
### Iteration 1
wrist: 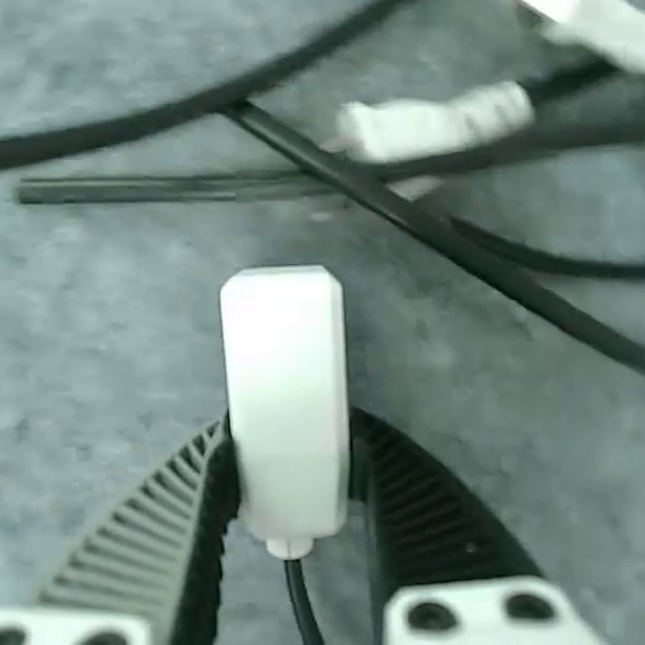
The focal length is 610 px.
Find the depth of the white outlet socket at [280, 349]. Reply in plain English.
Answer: 10.8cm, roughly.

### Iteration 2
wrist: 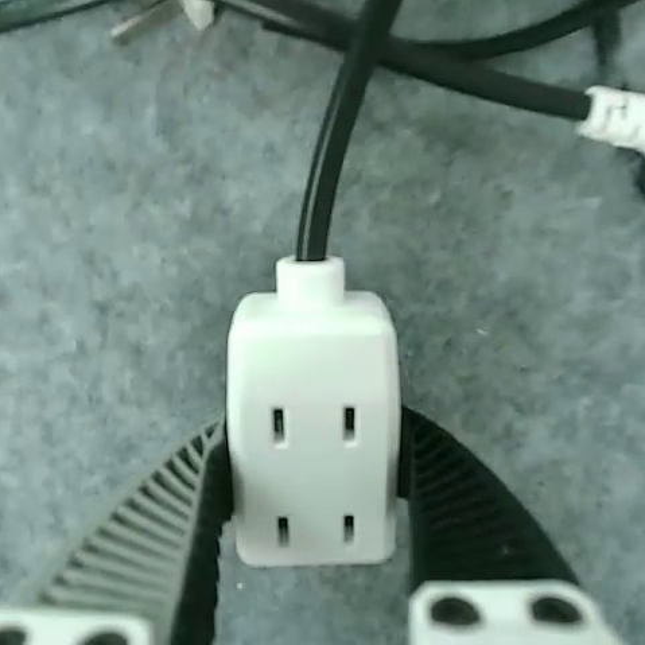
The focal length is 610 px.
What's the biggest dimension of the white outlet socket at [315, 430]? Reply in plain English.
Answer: Around 5.6cm, longest side.

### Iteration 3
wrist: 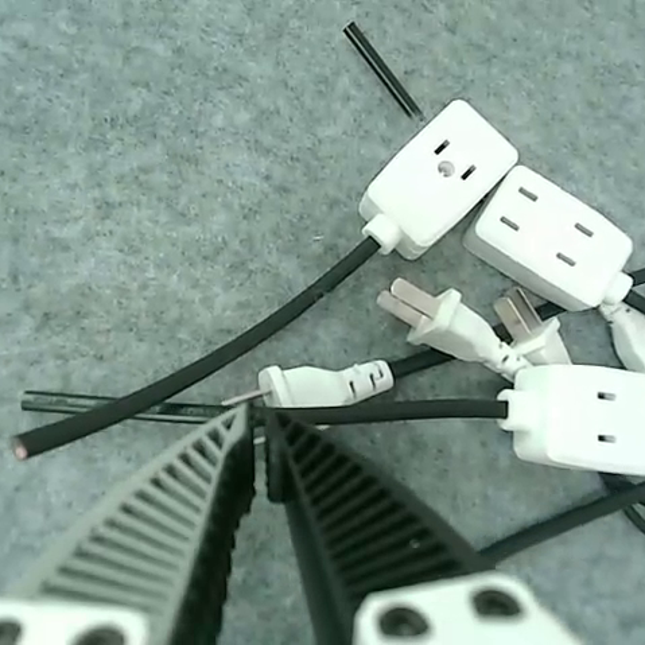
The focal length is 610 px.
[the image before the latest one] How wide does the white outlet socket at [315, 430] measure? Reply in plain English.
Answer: 3.1cm
